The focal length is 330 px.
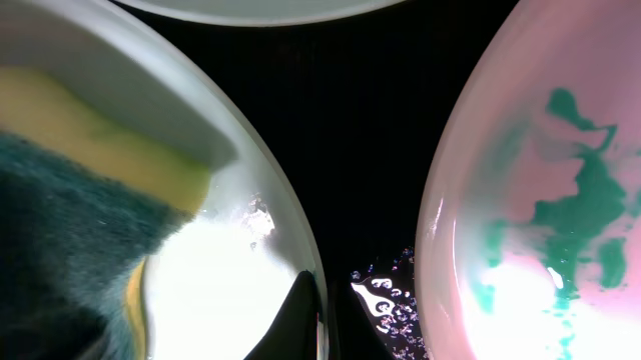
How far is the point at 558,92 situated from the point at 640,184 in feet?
0.095

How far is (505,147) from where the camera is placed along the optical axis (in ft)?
0.248

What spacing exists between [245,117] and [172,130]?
0.075 ft

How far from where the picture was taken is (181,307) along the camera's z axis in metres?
0.111

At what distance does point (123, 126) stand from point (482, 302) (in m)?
0.113

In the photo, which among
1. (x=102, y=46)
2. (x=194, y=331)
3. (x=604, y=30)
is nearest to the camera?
(x=604, y=30)

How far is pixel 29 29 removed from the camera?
8.6 centimetres

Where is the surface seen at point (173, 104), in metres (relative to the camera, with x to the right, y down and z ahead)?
(-0.041, -0.021, 0.092)

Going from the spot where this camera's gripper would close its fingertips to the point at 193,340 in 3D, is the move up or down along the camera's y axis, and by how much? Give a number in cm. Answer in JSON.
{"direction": "down", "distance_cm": 2.2}

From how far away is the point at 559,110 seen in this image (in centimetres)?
7.2

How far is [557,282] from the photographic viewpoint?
0.272ft

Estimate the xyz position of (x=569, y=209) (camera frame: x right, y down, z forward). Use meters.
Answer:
(0.061, 0.007, 0.078)

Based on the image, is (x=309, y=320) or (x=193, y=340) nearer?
(x=309, y=320)

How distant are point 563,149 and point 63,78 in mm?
132

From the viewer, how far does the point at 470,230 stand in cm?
8.2

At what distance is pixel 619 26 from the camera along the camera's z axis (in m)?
0.067

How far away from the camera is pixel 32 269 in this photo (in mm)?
81

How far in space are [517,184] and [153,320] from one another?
12.2 cm

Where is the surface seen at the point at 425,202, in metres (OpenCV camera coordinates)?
(0.028, 0.006, 0.084)

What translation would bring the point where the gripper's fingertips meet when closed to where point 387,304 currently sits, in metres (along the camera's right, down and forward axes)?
(0.021, 0.003, 0.002)

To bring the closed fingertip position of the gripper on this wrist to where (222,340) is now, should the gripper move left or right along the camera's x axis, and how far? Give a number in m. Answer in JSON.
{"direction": "left", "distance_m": 0.032}

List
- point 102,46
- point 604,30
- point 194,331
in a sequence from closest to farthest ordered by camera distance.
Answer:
point 604,30 → point 102,46 → point 194,331

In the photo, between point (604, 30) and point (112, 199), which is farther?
point (112, 199)

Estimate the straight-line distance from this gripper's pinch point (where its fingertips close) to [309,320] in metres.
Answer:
0.023

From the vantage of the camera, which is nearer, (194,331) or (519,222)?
(519,222)

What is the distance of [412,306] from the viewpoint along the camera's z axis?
0.312 feet

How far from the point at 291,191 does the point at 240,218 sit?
2.0 cm
